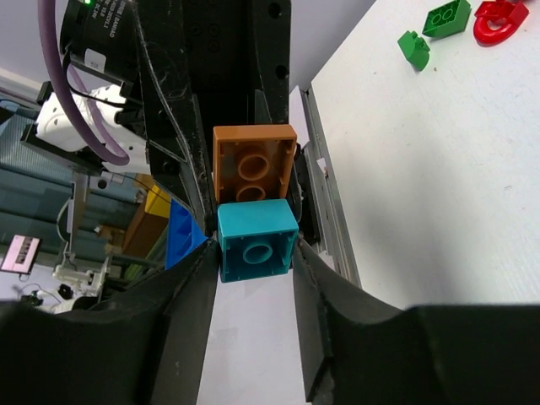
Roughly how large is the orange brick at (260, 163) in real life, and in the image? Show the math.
Real size: about 3.3 cm
Edge pixels: (213, 165), (293, 162)
Size in the image = sqrt((293 - 213)^2 + (165 - 162)^2) = 80 px
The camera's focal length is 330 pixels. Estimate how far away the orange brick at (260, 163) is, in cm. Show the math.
Depth = focal length * real size / size in the image = 330 * 3.3 / 80 = 13.6 cm
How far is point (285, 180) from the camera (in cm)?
14.3
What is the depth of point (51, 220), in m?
4.315
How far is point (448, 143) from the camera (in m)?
0.384
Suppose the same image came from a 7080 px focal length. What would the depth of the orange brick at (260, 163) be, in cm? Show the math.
Depth = focal length * real size / size in the image = 7080 * 3.3 / 80 = 292.1 cm
